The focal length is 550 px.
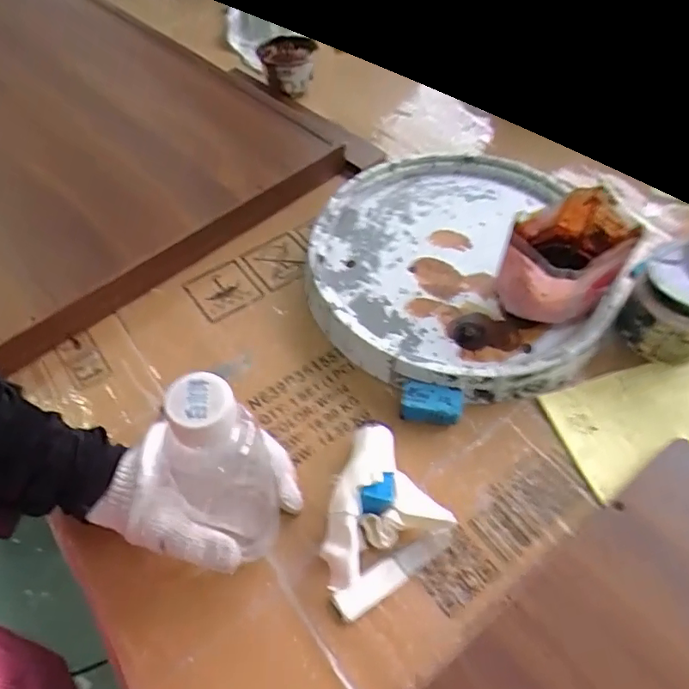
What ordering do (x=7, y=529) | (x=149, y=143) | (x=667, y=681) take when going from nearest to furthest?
1. (x=667, y=681)
2. (x=7, y=529)
3. (x=149, y=143)

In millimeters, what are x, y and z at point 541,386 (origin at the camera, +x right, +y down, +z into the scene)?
(165, 35, 458)

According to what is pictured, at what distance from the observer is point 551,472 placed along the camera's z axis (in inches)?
16.77

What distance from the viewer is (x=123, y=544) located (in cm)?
38.8

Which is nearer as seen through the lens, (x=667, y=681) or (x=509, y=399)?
(x=667, y=681)

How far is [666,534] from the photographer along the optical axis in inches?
14.80

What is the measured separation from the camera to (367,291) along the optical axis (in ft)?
1.665

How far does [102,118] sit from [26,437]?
0.468 metres

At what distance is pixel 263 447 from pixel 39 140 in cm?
52.0

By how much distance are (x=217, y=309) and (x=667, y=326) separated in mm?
392

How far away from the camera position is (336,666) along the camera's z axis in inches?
14.07

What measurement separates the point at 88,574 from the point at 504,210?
474 millimetres

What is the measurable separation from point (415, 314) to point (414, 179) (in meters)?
0.168

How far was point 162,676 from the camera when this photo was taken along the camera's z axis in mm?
351

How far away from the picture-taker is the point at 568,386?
463 mm

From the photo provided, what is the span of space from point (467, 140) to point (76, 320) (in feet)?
1.521

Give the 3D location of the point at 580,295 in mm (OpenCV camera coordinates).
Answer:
(189, -40, 439)

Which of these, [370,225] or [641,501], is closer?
[641,501]

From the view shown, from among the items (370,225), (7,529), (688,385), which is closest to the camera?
(7,529)

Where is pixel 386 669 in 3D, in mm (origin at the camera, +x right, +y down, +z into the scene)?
(27, 210, 354)

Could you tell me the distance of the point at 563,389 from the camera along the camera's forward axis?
0.462 m

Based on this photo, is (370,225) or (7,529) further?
(370,225)

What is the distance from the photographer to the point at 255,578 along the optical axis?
38.5cm
